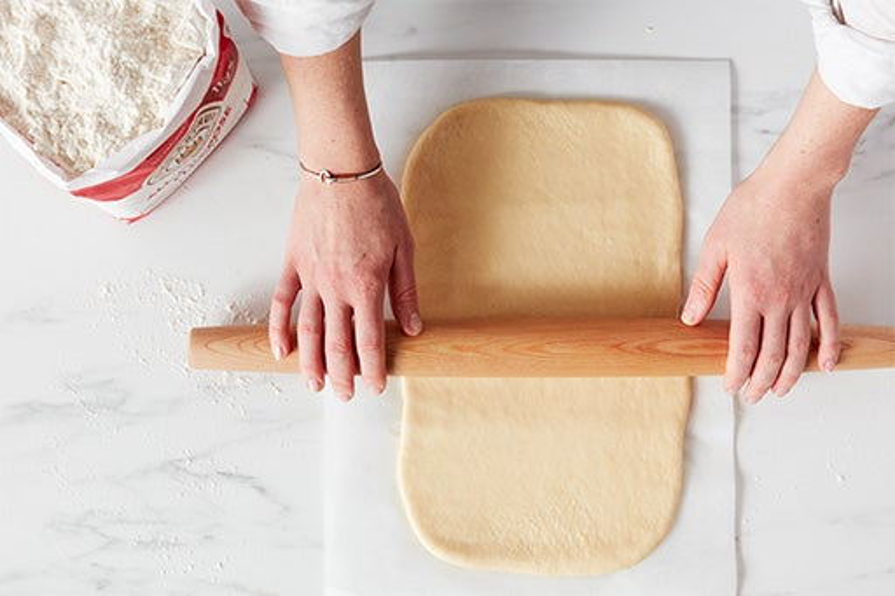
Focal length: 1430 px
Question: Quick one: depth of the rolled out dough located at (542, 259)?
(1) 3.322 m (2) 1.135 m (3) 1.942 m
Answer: (2)

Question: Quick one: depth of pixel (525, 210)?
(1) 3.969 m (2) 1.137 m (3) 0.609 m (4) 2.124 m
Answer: (2)

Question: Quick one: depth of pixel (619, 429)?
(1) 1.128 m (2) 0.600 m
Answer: (1)

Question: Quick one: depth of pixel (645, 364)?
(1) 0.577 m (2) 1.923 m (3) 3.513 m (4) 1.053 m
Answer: (4)

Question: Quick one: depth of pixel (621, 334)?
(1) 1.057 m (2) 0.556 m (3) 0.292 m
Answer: (1)

